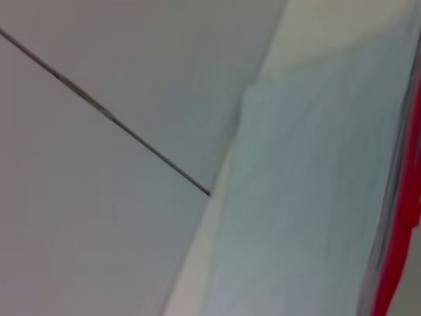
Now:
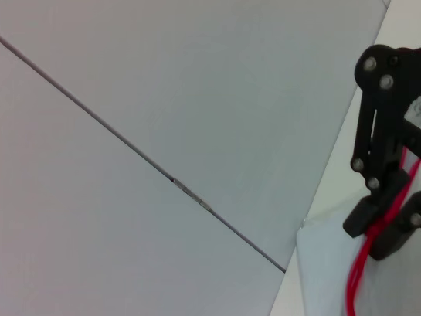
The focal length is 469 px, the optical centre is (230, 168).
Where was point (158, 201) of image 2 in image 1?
[43, 104]
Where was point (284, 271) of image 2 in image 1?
[209, 194]
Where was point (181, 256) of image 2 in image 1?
[77, 173]
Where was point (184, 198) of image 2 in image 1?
[79, 103]
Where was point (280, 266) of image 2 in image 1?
[203, 187]
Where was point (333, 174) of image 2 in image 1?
[264, 87]
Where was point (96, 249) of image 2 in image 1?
out of view
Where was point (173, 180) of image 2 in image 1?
[63, 80]
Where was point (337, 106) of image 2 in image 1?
[271, 10]
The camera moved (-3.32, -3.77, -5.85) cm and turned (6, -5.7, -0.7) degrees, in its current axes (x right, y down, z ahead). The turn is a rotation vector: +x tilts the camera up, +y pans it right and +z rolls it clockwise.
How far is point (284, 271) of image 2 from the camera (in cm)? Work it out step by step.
Match in image 1: (209, 194)
Lens distortion: small
Without the rotation = (209, 194) rotated by (-6, 5.7, 0.7) degrees = (255, 244)
Parallax in x = 255 − 284 = -29 px
Pixels from centre = 255 − 230 = 25 px
Depth = (focal length × move right − pixels from centre × move ahead) / parallax = (469 × (-3.32) − 25 × (-5.85)) / (-29) = (-1557.08 − (-146.25)) / (-29) = -1410.83 / (-29) = 48.6 cm
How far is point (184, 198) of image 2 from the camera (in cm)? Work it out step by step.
Match in image 1: (79, 103)
Lens distortion: small
Without the rotation = (79, 103) rotated by (-6, 5.7, 0.7) degrees = (131, 152)
Parallax in x = 131 − 184 = -53 px
Pixels from centre = 131 − 230 = -99 px
Depth = (focal length × move right − pixels from centre × move ahead) / parallax = (469 × (-3.32) − (-99) × (-5.85)) / (-53) = (-1557.08 − 579.15) / (-53) = -2136.23 / (-53) = 40.3 cm
